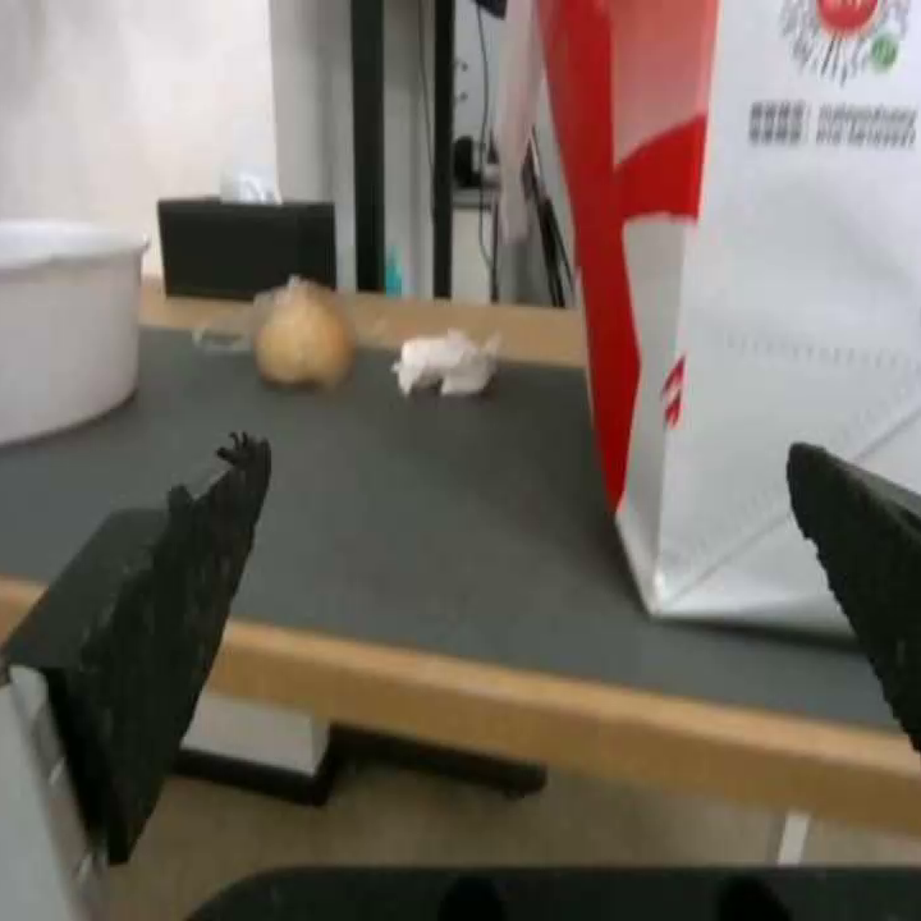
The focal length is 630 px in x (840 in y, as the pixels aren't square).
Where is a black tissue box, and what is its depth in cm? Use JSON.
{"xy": [246, 246], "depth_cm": 82.1}
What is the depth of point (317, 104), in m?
1.036
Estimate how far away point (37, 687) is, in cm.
6.9
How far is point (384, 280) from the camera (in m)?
1.117
